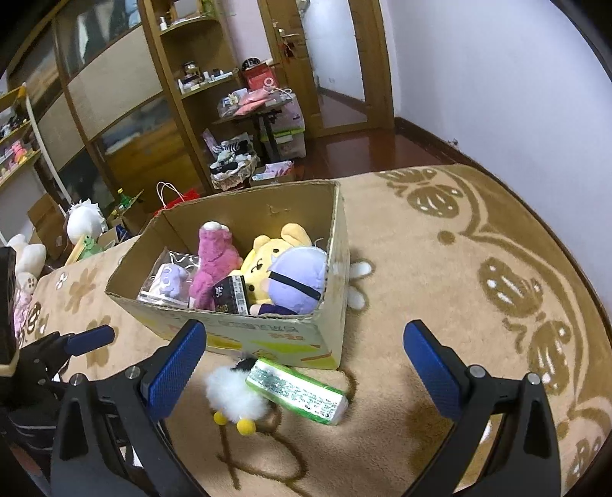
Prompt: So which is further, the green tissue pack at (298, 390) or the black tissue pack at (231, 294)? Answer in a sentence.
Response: Measured from the camera, the farther of the green tissue pack at (298, 390) and the black tissue pack at (231, 294) is the black tissue pack.

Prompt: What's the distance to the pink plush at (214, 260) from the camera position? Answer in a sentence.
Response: From the viewpoint of this photo, the pink plush at (214, 260) is 23.8 cm away.

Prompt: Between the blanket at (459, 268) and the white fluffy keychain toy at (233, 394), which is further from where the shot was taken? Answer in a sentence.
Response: Comparing how far the white fluffy keychain toy at (233, 394) and the blanket at (459, 268) are from the camera, the farther is the blanket.

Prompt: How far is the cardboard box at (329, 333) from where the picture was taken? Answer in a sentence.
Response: Seen from the camera, the cardboard box at (329, 333) lies at a depth of 15.4 cm.

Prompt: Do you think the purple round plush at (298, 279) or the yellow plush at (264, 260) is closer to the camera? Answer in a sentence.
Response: For the purple round plush at (298, 279) versus the yellow plush at (264, 260), closer to the camera is the purple round plush.

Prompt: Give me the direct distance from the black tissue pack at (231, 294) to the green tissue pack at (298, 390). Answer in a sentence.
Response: The distance of the black tissue pack at (231, 294) from the green tissue pack at (298, 390) is about 10.3 cm.

